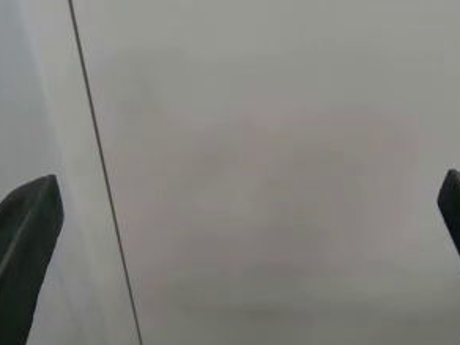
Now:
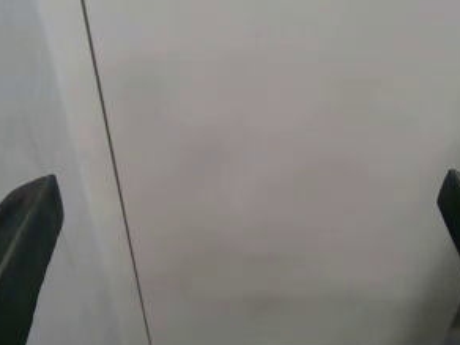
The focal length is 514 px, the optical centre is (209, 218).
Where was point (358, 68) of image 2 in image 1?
[355, 149]
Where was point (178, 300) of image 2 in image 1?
out of view
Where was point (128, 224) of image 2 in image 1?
[129, 284]
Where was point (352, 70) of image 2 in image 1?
[349, 151]
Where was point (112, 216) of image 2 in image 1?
[114, 277]
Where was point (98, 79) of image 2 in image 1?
[102, 157]
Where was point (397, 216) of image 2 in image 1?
[393, 278]
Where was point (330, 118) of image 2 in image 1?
[327, 193]
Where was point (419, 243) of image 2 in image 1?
[414, 301]
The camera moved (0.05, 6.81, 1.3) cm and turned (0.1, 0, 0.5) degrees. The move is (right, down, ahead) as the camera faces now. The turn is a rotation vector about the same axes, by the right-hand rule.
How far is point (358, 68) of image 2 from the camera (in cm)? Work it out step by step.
Same point in image 1: (355, 149)
Lens distortion: small
Without the rotation = (355, 149) rotated by (-0.1, 0, -0.5) degrees = (354, 149)
Parallax in y = 149 - 68 = 81 px
Pixels from centre = 149 - 218 = -69 px
Depth = (focal length · move down - pixels from centre · move ahead) / parallax = (514 · 6.81 - (-69) · 1.3) / 81 = (3500.34 - (-89.7)) / 81 = 3590.04 / 81 = 44.3 cm
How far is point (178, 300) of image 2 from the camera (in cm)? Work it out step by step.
Same point in image 1: out of view, so can't triangulate
Depth by eye ≈ 64.0 cm
